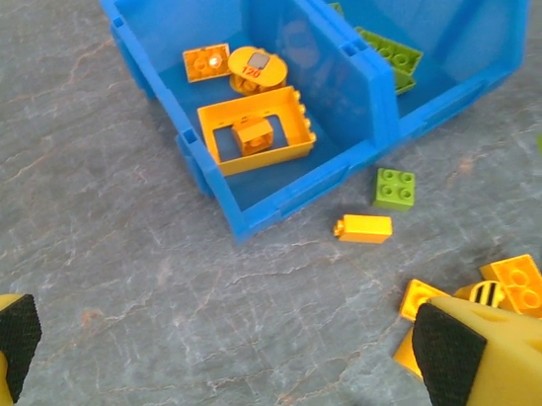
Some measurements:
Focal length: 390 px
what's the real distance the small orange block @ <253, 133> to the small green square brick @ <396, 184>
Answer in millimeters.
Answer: Estimated: 138 millimeters.
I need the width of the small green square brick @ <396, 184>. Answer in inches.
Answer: roughly 1.2 inches
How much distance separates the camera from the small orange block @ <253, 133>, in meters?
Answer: It's about 0.366 meters away.
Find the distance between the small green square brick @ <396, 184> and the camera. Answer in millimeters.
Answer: The camera is 352 millimeters from the small green square brick @ <396, 184>.
